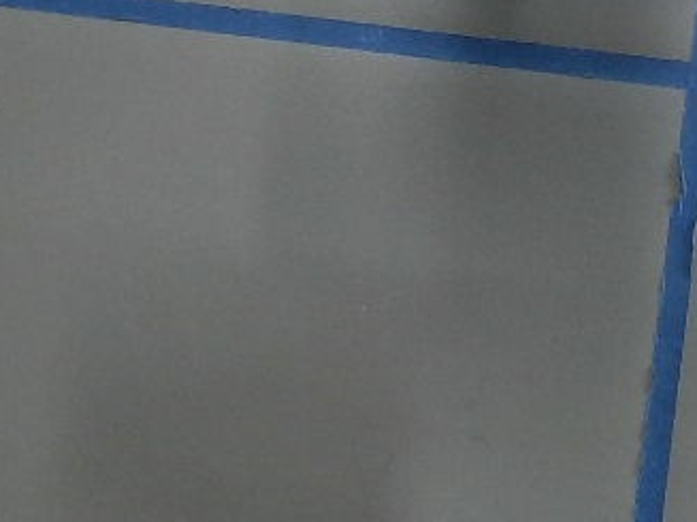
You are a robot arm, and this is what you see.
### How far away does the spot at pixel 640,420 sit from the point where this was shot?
Estimated at 34.3 cm.

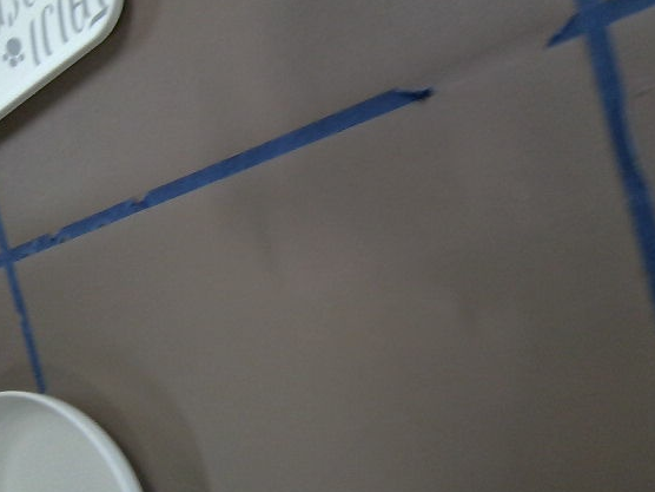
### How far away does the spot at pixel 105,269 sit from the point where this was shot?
Estimated at 35.6 cm.

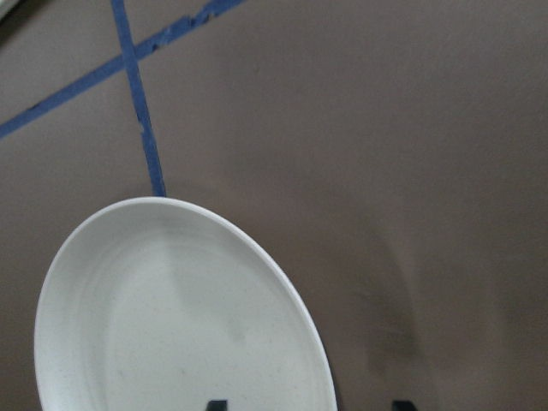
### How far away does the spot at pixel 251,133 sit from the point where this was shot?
Estimated at 21.4 cm.

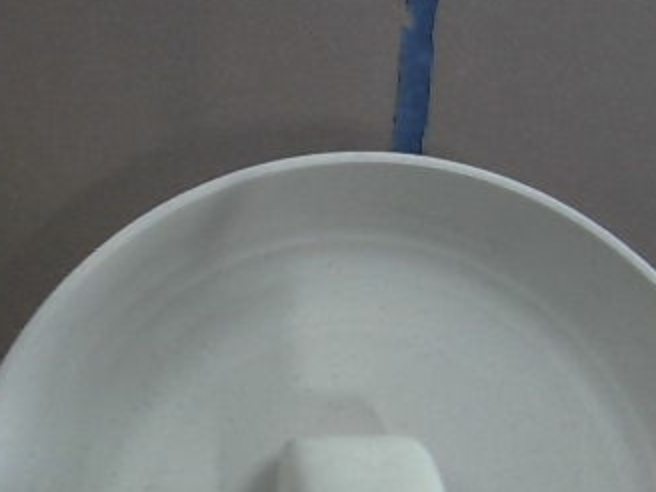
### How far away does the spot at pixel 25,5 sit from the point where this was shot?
Estimated at 24.3 cm.

